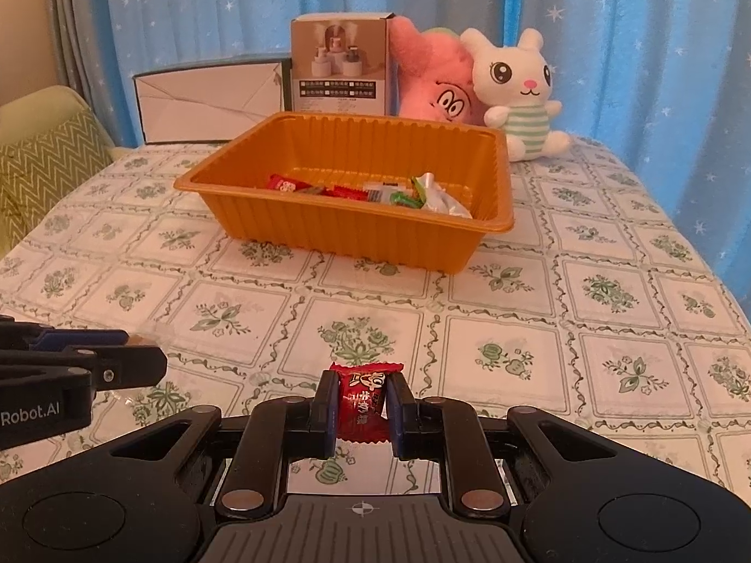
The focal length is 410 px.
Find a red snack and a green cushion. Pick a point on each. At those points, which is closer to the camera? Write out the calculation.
Red snack: pixel (361, 385), depth: about 13.2 cm
Green cushion: pixel (36, 171), depth: about 88.6 cm
Comparison: 13.2 < 88.6
Closer: red snack
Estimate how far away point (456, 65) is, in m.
0.49
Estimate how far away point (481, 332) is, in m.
0.28
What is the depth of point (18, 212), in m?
0.91
